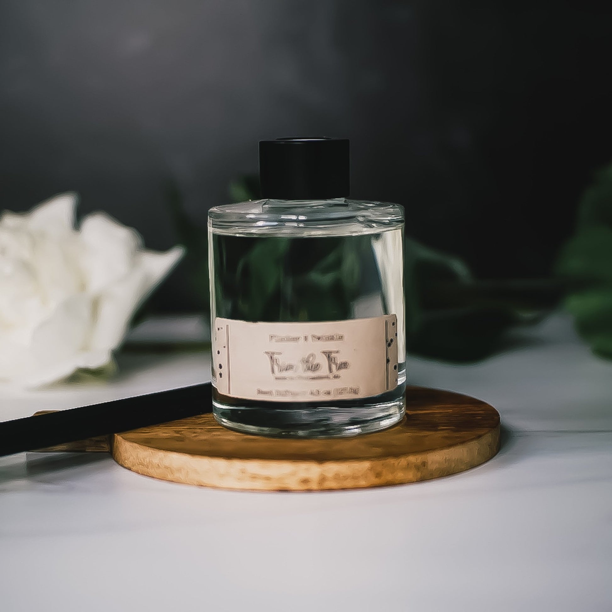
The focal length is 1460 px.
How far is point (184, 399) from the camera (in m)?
0.558
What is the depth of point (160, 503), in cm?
49.0
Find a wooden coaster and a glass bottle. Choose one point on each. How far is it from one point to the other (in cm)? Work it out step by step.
Wooden coaster: at (320, 460), depth ~ 49.2 cm
Glass bottle: at (306, 299), depth ~ 53.3 cm
Offset across the image ~ 5.5 cm
Depth offset = 53.3 - 49.2 = 4.1 cm
Straight-line distance = sqrt(offset across the image**2 + depth offset**2) = sqrt(5.5**2 + 4.1**2) = 6.9 cm
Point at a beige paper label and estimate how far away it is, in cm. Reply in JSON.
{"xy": [306, 358], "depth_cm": 51.6}
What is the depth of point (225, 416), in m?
0.542
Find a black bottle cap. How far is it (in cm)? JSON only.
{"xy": [304, 168], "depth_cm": 52.6}
